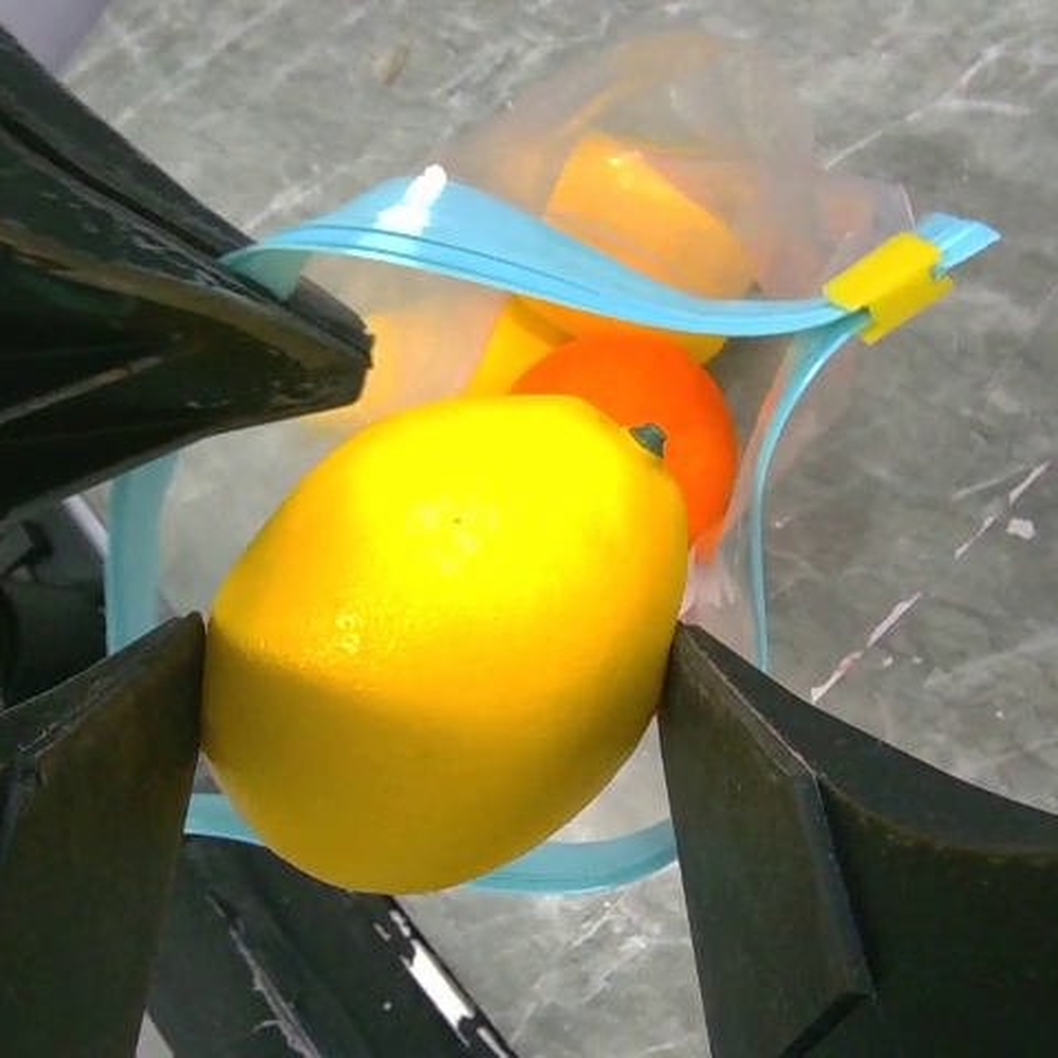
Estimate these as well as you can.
Which would a vertical shutter slit moving right-to-left across the frame expose last, the lemon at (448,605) or the orange ball?

The lemon

If a detector's box slid from the orange ball onto the lemon by mistake, did it slide right or left?

Left

If you crop this photo from the bottom edge upward, is the lemon the last of the two to be cut away, compared with the orange ball?

No

Sweeping your gaze up the frame from its lower edge, which would you notice first, the orange ball or the lemon?

The lemon

Towing the lemon and the orange ball away from the lens together, is the orange ball the trailing one?

No

